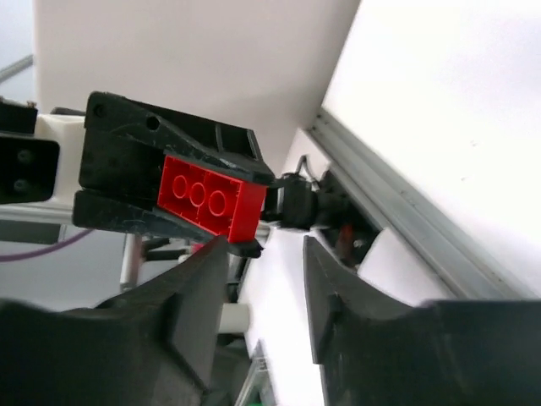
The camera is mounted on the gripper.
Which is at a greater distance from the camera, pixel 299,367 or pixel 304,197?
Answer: Pixel 299,367.
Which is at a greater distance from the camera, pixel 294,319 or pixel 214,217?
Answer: Pixel 294,319.
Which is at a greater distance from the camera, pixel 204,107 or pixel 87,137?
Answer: Pixel 204,107.
